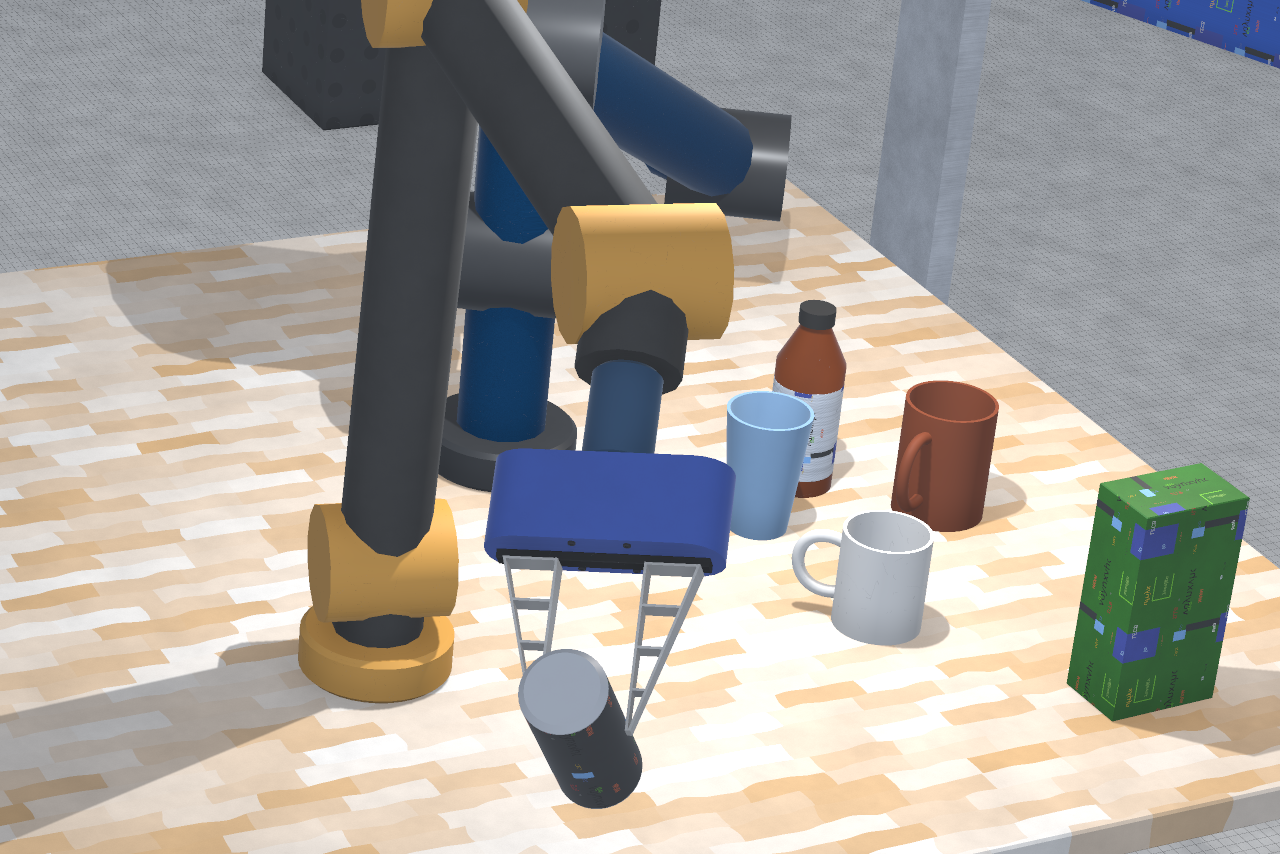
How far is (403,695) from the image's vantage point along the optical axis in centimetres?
273.6

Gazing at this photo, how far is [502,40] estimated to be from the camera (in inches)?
94.99

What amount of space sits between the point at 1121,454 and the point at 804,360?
340 millimetres

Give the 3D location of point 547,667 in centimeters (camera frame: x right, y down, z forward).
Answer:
(-5.3, 13.9, 216.5)

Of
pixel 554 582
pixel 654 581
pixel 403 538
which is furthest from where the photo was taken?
pixel 654 581

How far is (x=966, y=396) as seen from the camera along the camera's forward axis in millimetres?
3080

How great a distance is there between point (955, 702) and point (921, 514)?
27.5 centimetres

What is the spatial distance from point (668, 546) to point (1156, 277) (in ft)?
11.75

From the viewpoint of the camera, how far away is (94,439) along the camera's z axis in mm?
3064

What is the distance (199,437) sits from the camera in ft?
10.12

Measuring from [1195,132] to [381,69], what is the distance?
138.5cm

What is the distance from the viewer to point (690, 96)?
3160mm

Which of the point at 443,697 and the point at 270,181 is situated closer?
the point at 443,697

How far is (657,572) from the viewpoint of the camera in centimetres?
225.8

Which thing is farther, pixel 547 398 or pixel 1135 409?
pixel 1135 409

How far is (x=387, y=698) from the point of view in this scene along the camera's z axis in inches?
107.58

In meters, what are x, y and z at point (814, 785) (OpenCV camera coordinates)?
(0.125, 0.258, 2.693)
